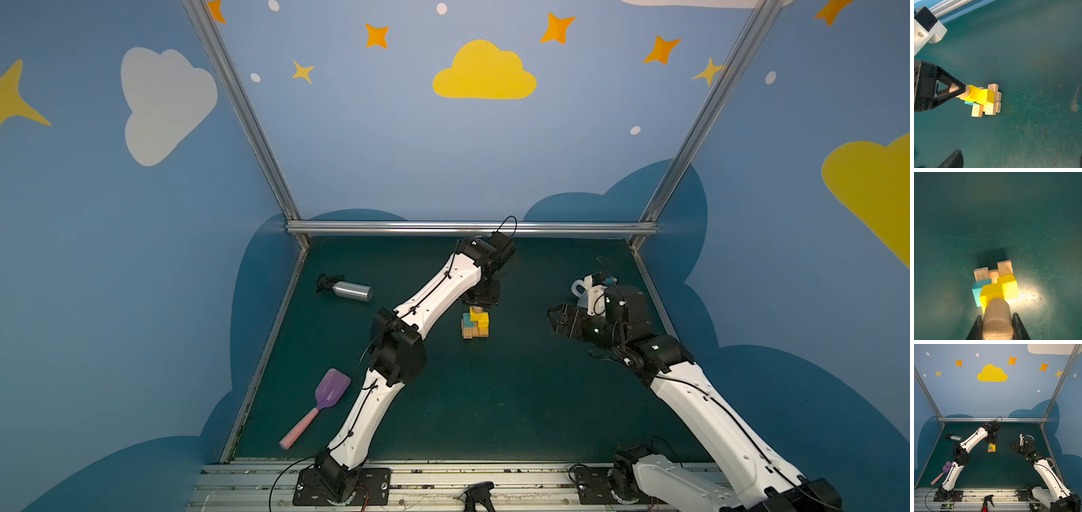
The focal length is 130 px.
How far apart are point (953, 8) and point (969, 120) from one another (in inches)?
16.11

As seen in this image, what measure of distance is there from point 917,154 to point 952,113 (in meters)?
0.184

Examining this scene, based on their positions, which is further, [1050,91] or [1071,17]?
[1071,17]

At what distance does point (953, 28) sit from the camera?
0.624m

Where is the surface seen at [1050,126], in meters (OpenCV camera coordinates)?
(0.113, 0.085, 0.266)

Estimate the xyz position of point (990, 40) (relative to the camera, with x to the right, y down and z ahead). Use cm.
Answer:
(-2.2, -14.1, 45.6)

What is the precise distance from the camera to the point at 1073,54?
0.277m

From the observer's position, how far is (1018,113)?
0.319 m

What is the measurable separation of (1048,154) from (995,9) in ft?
1.567

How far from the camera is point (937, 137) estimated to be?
0.463 m

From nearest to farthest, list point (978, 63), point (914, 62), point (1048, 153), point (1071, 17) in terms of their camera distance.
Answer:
1. point (914, 62)
2. point (1048, 153)
3. point (1071, 17)
4. point (978, 63)

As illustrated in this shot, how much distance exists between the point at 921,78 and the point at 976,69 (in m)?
0.263

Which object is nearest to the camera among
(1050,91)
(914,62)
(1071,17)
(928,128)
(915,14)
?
(914,62)

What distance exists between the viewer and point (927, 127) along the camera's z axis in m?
0.507

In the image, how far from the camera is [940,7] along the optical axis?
549mm

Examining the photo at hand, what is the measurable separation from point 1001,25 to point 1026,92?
0.253 meters

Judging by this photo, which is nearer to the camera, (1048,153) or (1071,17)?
(1048,153)

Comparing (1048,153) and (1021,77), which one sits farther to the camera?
(1021,77)

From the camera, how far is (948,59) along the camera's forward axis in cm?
57.0

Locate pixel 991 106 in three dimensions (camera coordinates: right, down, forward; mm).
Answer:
(-13, 53, 335)

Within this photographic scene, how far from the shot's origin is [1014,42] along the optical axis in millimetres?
393

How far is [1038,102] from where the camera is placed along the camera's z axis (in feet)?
0.970

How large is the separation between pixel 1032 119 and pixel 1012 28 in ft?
0.903
